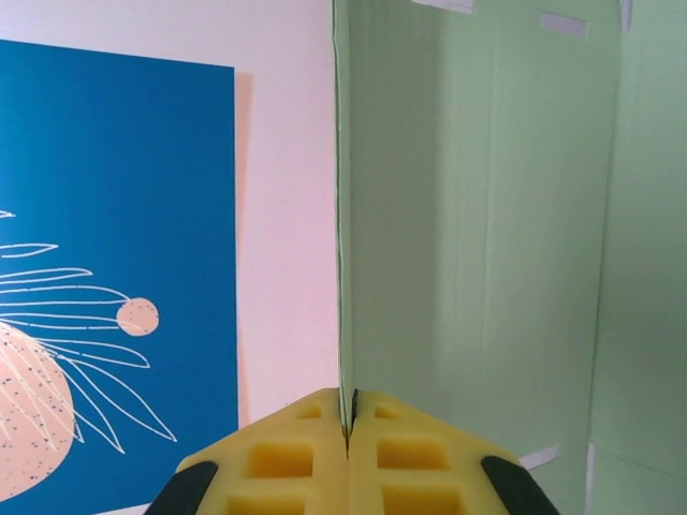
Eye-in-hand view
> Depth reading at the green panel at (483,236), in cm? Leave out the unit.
12.8
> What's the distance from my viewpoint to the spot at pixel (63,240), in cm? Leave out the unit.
36.0
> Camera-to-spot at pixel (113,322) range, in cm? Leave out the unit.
38.1
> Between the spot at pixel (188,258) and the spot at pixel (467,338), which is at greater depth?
spot at pixel (188,258)
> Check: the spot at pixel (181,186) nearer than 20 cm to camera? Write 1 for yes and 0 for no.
0
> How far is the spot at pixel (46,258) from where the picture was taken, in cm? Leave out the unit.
35.8
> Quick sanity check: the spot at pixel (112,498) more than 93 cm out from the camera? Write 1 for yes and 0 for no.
0
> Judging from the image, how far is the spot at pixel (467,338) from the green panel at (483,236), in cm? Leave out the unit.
3.1
